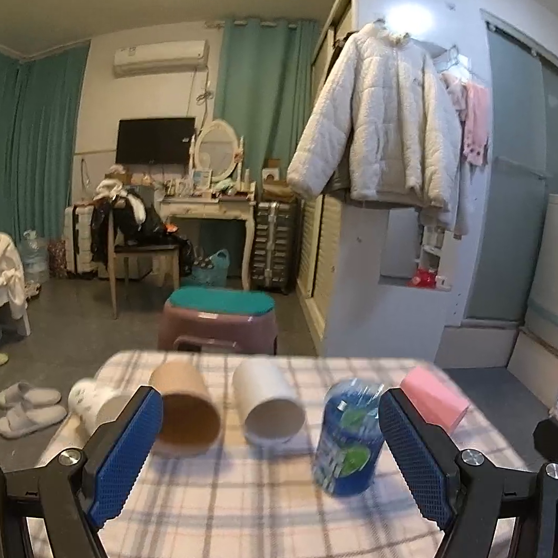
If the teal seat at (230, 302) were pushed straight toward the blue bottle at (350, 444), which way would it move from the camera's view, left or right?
right

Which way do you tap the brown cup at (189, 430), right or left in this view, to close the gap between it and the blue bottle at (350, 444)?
right

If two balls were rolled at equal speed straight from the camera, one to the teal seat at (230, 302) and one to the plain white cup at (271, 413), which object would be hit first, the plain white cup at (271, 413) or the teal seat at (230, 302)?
the plain white cup

